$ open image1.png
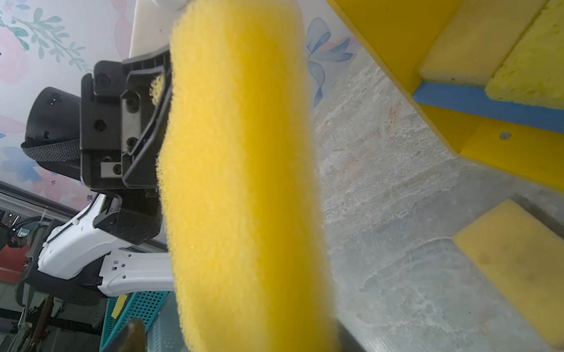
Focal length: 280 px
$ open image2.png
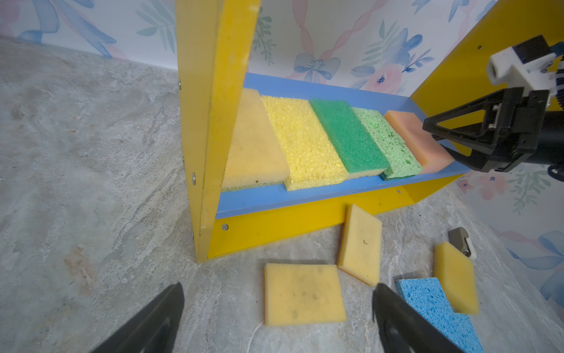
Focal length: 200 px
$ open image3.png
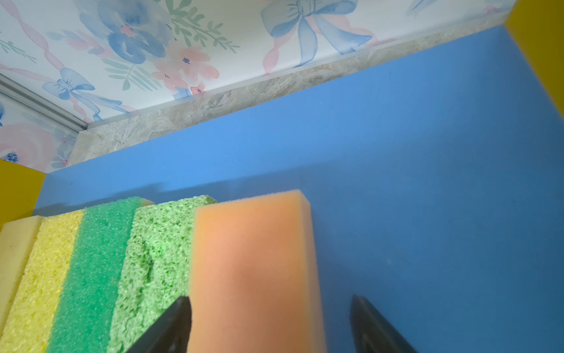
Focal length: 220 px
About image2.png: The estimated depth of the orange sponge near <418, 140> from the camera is 295 mm.
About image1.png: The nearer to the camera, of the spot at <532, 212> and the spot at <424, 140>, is the spot at <532, 212>.
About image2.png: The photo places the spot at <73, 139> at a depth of 297 mm.
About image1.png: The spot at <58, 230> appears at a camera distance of 341 mm.
